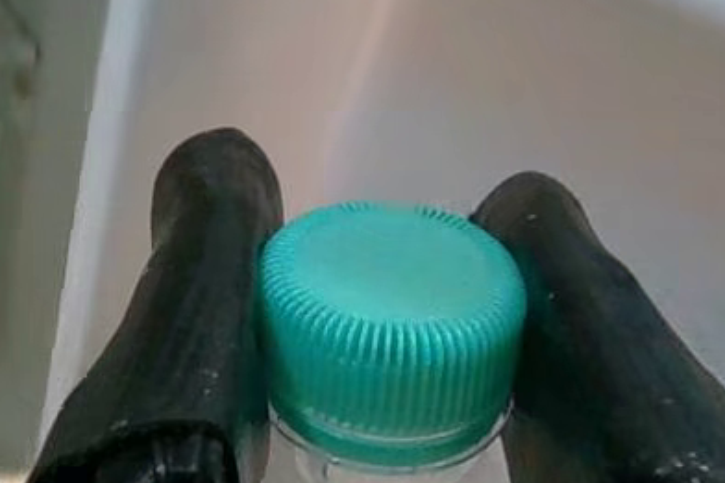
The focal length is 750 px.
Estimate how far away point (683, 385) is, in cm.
6.2
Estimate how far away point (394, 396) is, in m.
0.072
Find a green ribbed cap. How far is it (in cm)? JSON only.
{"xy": [391, 302], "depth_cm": 7.4}
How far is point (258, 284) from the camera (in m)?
0.077
